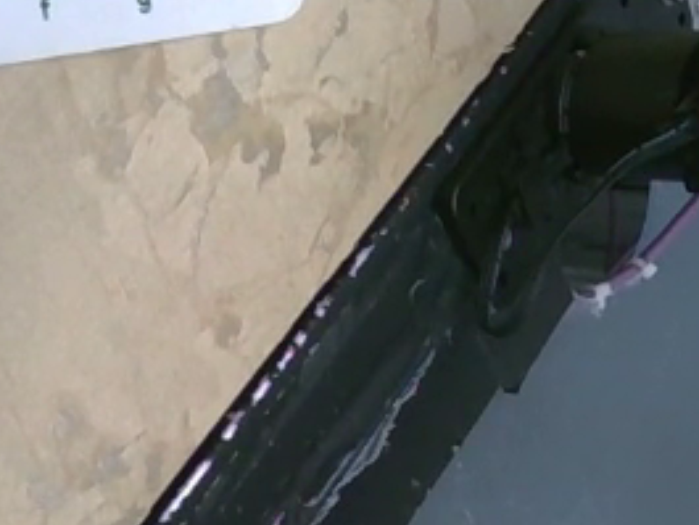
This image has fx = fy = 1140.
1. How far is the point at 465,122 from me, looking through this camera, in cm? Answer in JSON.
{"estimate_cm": 49.4}
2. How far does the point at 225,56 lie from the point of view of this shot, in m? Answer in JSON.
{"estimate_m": 0.391}
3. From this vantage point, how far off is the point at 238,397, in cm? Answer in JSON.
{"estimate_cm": 41.6}
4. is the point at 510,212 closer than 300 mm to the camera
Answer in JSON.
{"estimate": false}
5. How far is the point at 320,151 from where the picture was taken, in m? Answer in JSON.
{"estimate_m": 0.432}
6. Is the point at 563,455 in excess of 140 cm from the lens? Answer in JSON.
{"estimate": false}
